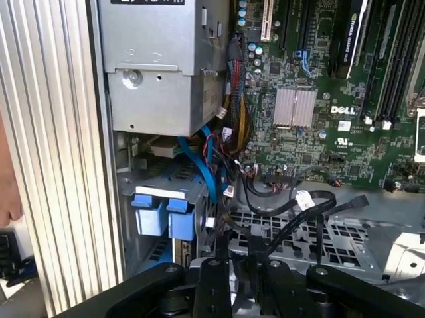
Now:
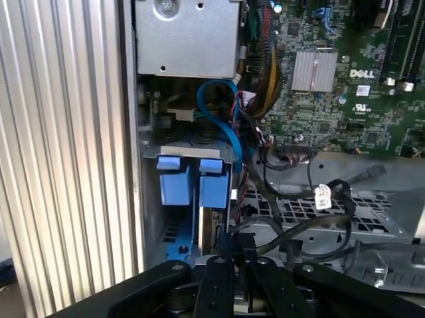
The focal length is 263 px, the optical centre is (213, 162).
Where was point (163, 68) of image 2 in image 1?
[132, 126]
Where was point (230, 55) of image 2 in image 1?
[186, 118]
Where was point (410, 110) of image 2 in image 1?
[393, 145]
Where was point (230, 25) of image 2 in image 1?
[184, 94]
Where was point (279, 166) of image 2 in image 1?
[263, 193]
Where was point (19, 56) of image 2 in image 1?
[39, 86]
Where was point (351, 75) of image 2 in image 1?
[332, 111]
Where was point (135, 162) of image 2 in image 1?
[112, 200]
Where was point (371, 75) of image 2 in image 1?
[352, 112]
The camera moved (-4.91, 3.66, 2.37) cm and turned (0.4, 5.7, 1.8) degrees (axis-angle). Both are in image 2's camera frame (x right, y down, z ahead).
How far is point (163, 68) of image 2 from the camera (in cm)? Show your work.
Same point in image 1: (132, 126)
Lens distortion: small
Corrected for the turn = (132, 126) rotated by (-0.4, -5.7, -1.8) degrees = (101, 130)
Shift in x = 101 - 163 = -62 px
Pixels from centre = 101 - 213 = -112 px
Depth = (focal length · move right - pixels from centre · move ahead) / shift = (263 · (-4.91) - (-112) · 2.37) / (-62) = (-1291.33 - (-265.44)) / (-62) = -1025.89 / (-62) = 16.5 cm
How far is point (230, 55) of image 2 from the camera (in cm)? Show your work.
Same point in image 1: (186, 118)
Lens distortion: small
Corrected for the turn = (186, 118) rotated by (-0.4, -5.7, -1.8) degrees = (158, 121)
Shift in x = 158 - 230 = -72 px
Pixels from centre = 158 - 213 = -55 px
Depth = (focal length · move right - pixels from centre · move ahead) / shift = (263 · (-4.91) - (-55) · 2.37) / (-72) = (-1291.33 - (-130.35)) / (-72) = -1160.98 / (-72) = 16.1 cm
